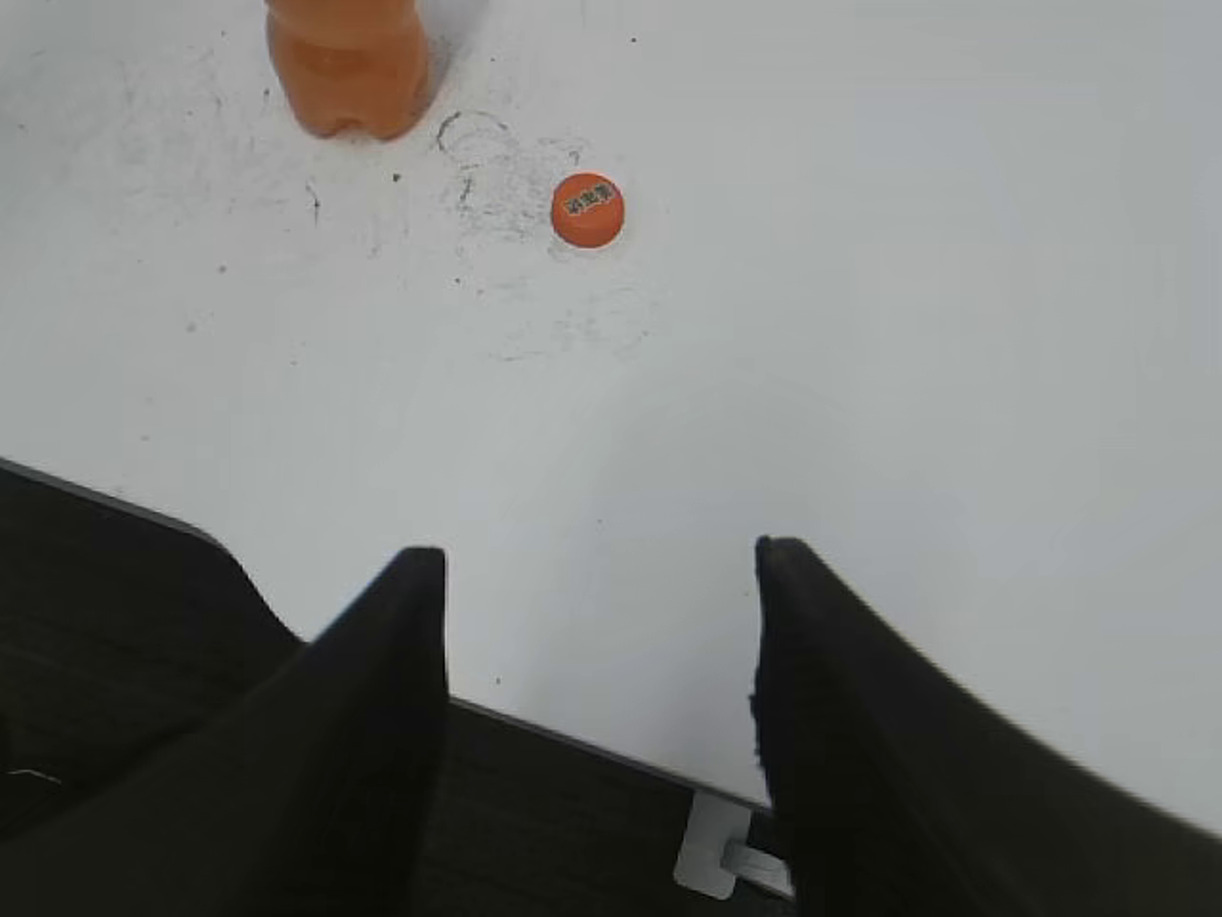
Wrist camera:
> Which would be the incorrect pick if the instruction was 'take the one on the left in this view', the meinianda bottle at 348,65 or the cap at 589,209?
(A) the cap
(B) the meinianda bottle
A
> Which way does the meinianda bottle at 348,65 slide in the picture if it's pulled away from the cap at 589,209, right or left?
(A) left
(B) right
A
